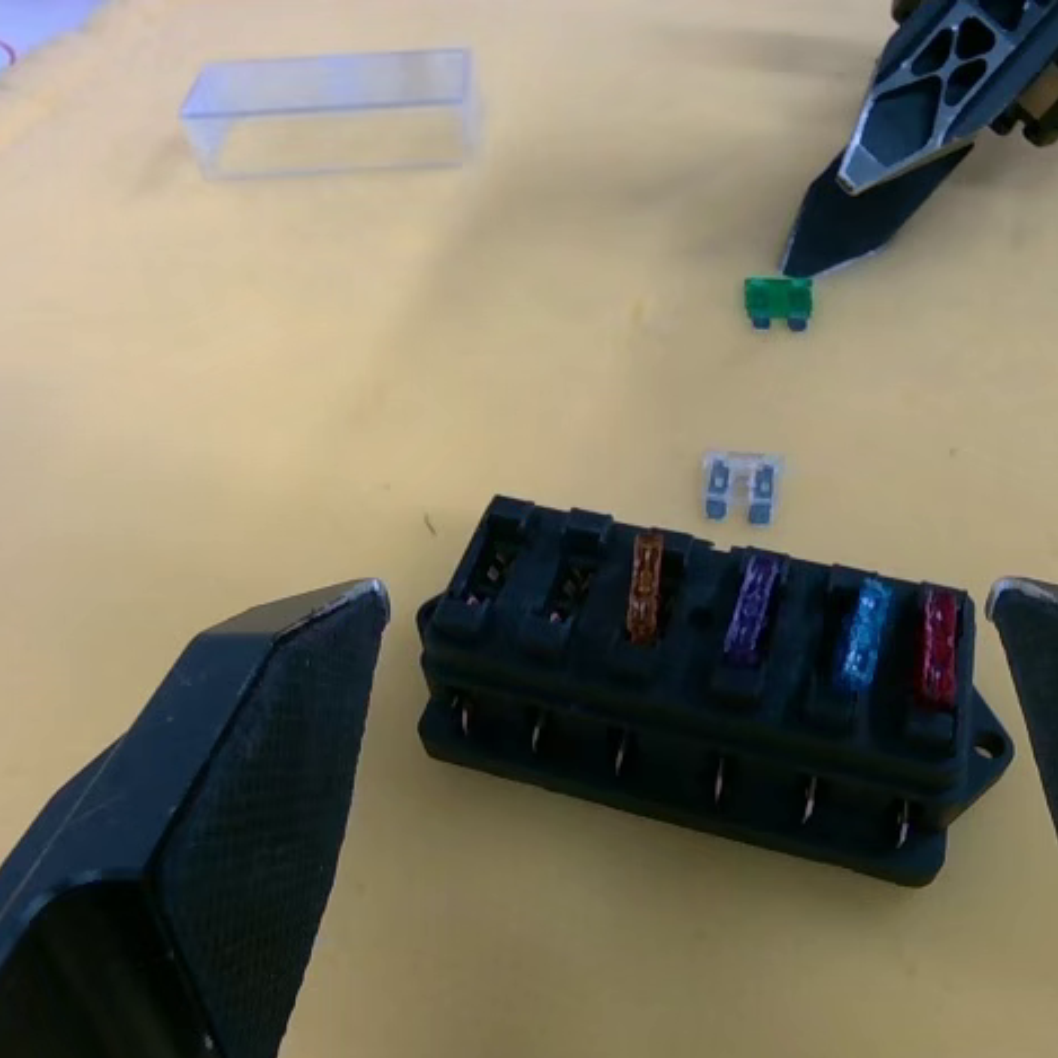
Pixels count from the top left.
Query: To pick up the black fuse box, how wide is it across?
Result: 1.8 in.
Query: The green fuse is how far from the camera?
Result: 8.8 in.
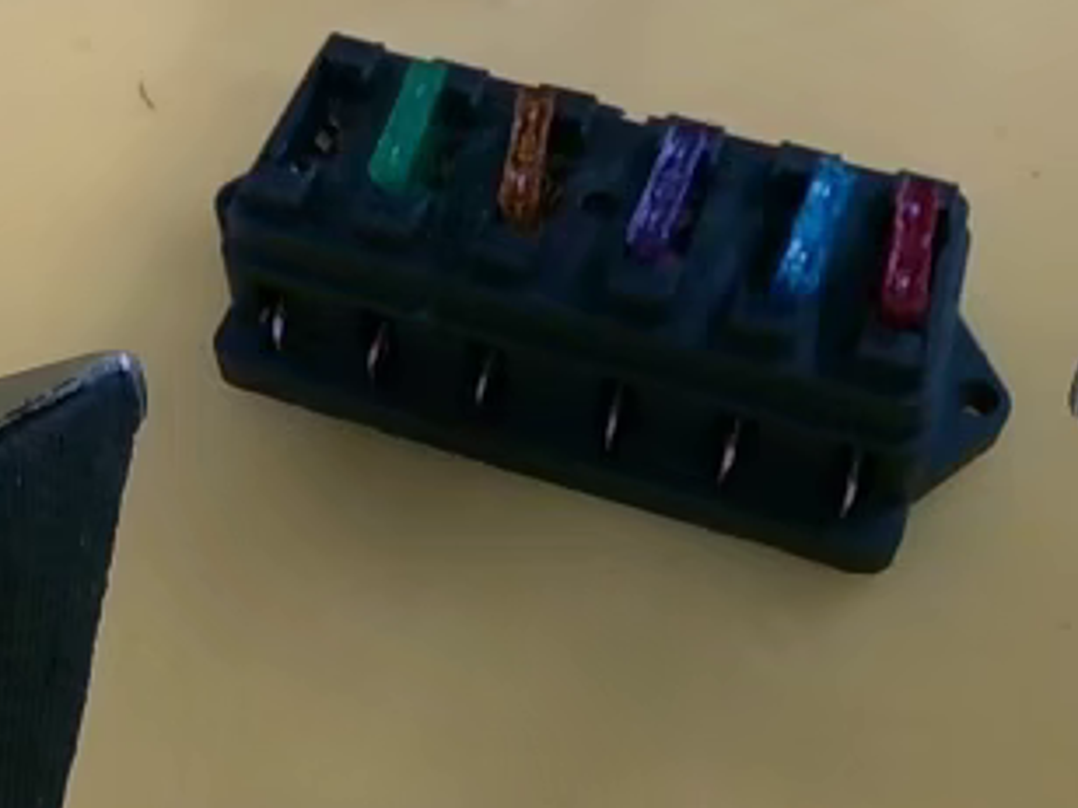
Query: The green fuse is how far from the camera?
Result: 6.7 in.
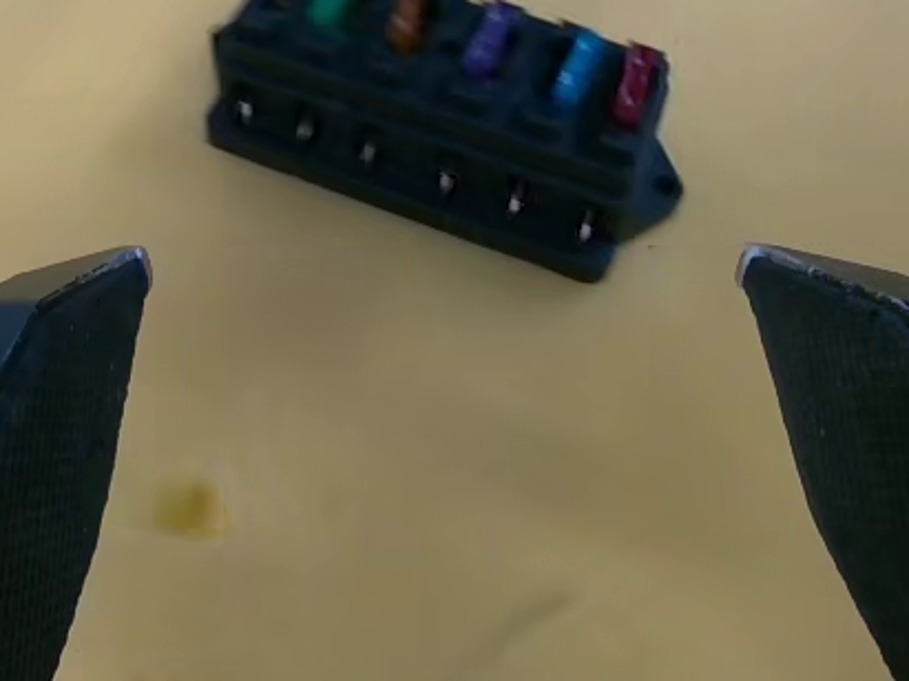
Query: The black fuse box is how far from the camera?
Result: 6.7 in.
